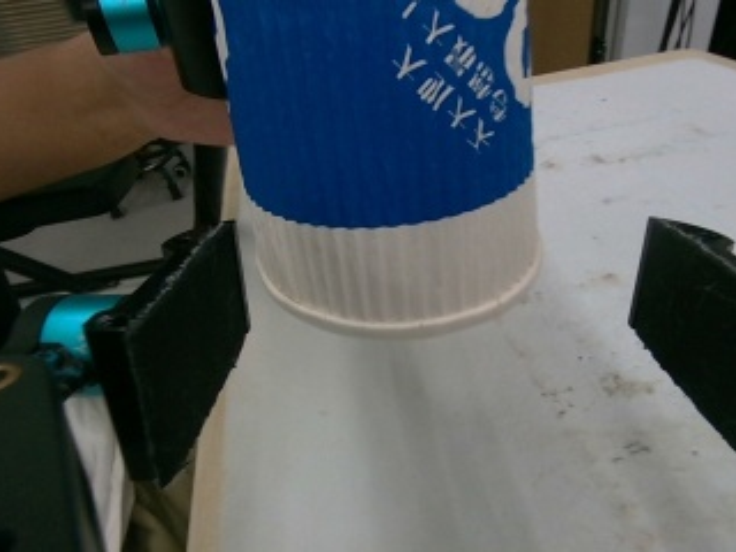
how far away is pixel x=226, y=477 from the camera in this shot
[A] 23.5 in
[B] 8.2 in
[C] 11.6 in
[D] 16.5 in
[B] 8.2 in

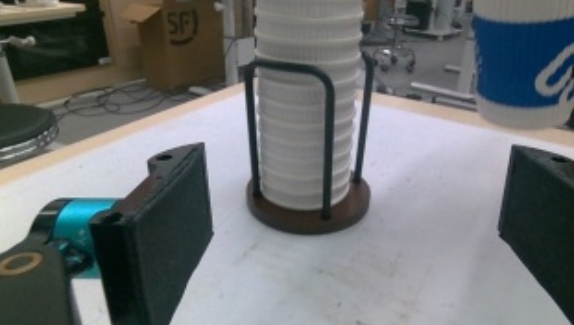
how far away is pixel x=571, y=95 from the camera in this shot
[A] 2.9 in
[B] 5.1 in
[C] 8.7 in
[C] 8.7 in

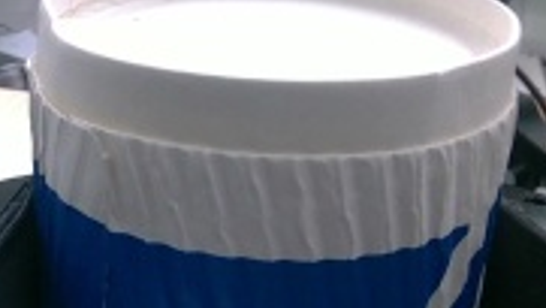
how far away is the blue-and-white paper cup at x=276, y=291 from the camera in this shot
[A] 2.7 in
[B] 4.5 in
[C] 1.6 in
[A] 2.7 in

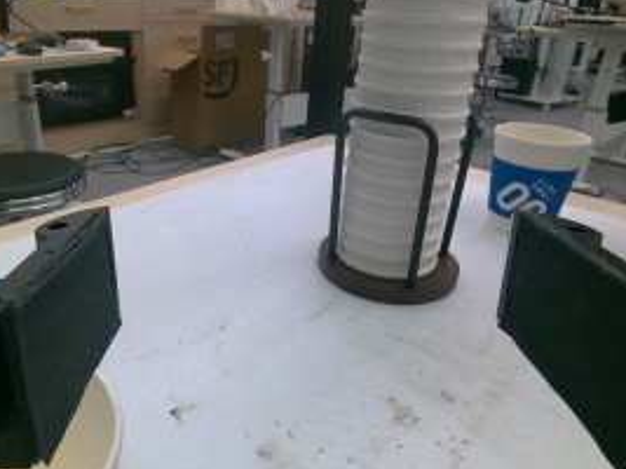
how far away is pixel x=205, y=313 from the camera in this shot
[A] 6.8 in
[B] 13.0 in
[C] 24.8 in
[B] 13.0 in

